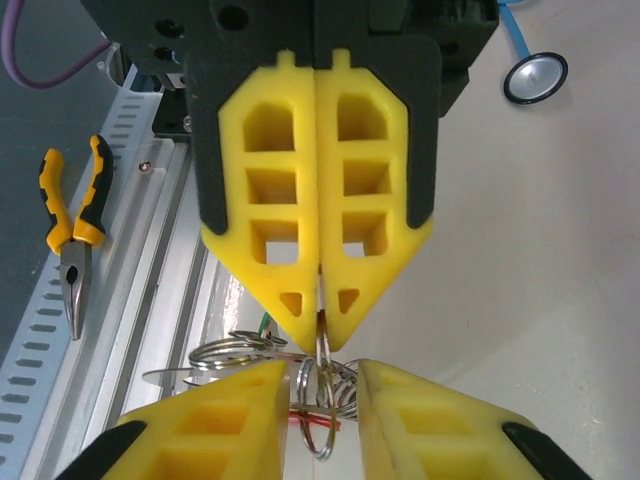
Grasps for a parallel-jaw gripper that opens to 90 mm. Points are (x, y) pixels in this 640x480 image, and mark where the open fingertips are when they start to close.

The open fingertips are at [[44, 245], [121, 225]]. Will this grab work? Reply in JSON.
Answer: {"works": true}

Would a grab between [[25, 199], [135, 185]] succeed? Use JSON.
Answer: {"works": true}

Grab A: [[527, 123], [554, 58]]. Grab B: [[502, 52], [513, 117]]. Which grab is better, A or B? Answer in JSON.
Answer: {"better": "A", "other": "slips"}

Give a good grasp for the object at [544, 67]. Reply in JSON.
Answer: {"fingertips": [[521, 50], [552, 125]]}

